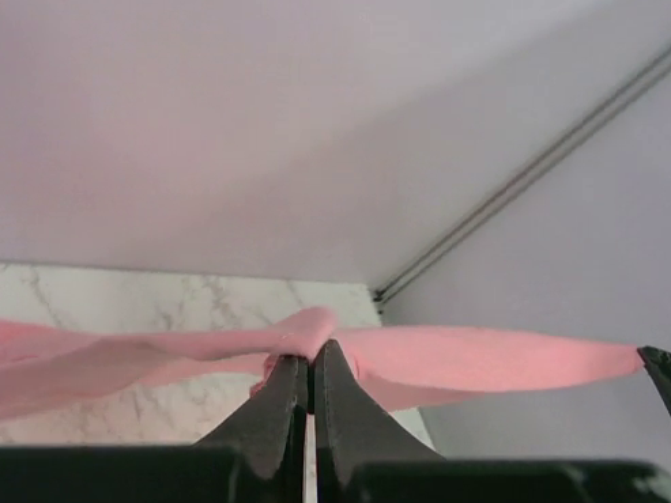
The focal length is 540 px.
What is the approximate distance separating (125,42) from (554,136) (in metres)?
0.657

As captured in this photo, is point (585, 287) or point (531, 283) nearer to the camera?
point (585, 287)

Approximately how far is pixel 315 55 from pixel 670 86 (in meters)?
0.542

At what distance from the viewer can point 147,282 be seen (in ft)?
2.576

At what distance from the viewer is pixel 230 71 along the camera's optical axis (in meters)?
0.552

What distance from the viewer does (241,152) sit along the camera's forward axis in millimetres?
658

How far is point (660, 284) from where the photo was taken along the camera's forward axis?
0.765 meters

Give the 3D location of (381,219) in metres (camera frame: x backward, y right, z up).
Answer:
(-0.904, 0.077, 0.052)

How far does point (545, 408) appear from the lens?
86.8 centimetres

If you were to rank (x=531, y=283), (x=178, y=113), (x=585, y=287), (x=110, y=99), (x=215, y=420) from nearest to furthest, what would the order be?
(x=110, y=99) → (x=178, y=113) → (x=215, y=420) → (x=585, y=287) → (x=531, y=283)

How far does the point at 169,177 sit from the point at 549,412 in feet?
2.254

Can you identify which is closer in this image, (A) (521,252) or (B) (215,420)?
(B) (215,420)

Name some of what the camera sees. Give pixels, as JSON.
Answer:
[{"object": "pink t-shirt", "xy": [474, 358]}]

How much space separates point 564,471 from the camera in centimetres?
3.3

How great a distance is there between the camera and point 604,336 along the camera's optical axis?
31.99 inches

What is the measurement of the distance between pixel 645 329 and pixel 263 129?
0.607 meters

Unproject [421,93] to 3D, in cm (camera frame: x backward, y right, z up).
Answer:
(-67.8, 10.6, 19.6)

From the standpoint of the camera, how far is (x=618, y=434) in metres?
0.782
